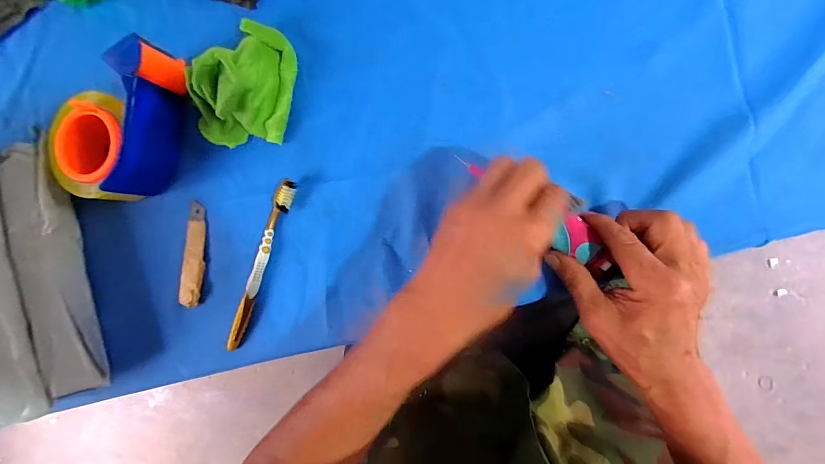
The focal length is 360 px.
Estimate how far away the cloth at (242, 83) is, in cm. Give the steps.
Opposite edges: (242, 18), (241, 144)
True span across the view ≈ 12.5 cm
Apparent span = √((242 − 241)² + (144 − 18)²) = 126 px
Distance from the camera = focal length × true span / apparent span = 360 × 12.5 / 126 = 35.7 cm
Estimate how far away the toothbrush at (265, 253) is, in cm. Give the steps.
Opposite edges: (290, 179), (229, 350)
True span across the view ≈ 18.8 cm
Apparent span = √((290 − 229)² + (350 − 179)²) = 182 px
Distance from the camera = focal length × true span / apparent span = 360 × 18.8 / 182 = 37.2 cm
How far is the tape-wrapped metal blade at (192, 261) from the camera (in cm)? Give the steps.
Opposite edges: (202, 204), (187, 307)
True span across the view ≈ 11.2 cm
Apparent span = √((202 − 187)² + (307 − 204)²) = 104 px
Distance from the camera = focal length × true span / apparent span = 360 × 11.2 / 104 = 38.8 cm
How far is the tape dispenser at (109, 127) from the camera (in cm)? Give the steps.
Opposite edges: (129, 34), (129, 200)
True span across the view ≈ 17.1 cm
Apparent span = 200 − 34 = 166 px
Distance from the camera = focal length × true span / apparent span = 360 × 17.1 / 166 = 37.1 cm
